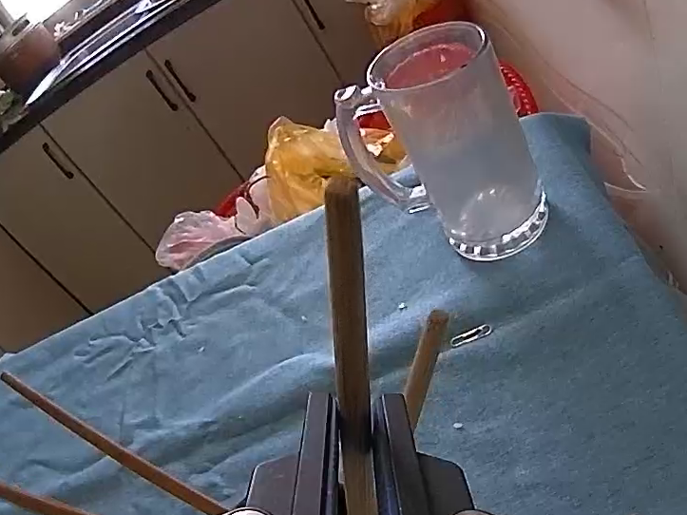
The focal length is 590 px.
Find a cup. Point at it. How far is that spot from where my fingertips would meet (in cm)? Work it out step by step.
Where the fingertips would meet: pixel (348, 420), depth ≈ 12.9 cm
Cup: pixel (437, 84), depth ≈ 31.9 cm
Ahead = object depth − fingertip depth = 31.9 − 12.9 = 19.0 cm
Right of the fingertips ≈ 5.2 cm
Down from the fingertips ≈ -13.6 cm
Straight-line distance = √(ahead² + right² + down²) = √(19.0² + 5.2² + (-13.6)²) = 23.9 cm
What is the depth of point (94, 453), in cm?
45.2
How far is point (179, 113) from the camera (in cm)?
141.9
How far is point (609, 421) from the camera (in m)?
0.29
